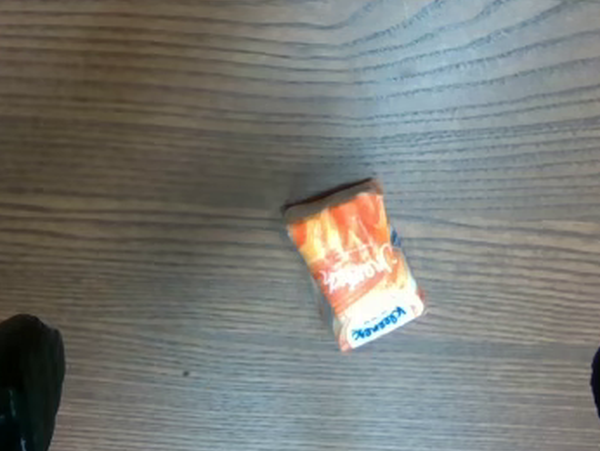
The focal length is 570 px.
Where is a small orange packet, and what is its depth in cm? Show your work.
Position in the image: (339, 224)
Endpoints: (329, 194), (381, 334)
Apparent size = √((381 - 329)² + (334 - 194)²) = 149 px
Actual size ≈ 7.5 cm
Depth = focal length · actual size / apparent size = 570 · 7.5 / 149 = 28.7 cm
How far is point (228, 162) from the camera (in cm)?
29.8
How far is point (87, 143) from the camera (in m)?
0.291
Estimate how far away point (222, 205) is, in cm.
30.1
